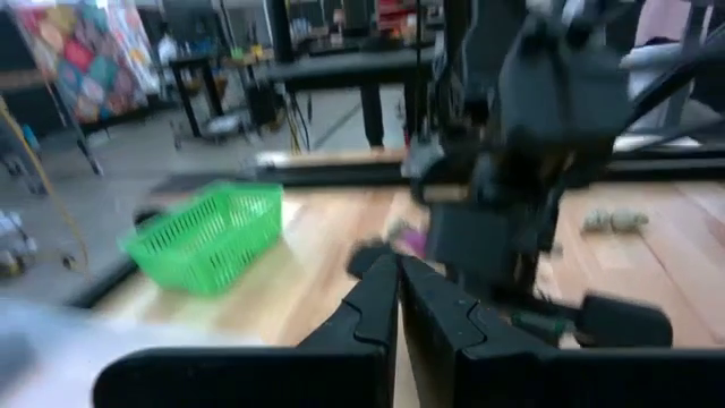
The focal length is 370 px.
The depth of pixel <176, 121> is 17 ft.
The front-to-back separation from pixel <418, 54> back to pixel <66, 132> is 10 ft.
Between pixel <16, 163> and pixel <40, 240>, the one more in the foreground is pixel <40, 240>.
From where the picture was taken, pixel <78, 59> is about 15 ft away.
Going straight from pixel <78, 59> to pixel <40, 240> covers 11 ft.
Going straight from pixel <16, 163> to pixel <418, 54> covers 16 ft.
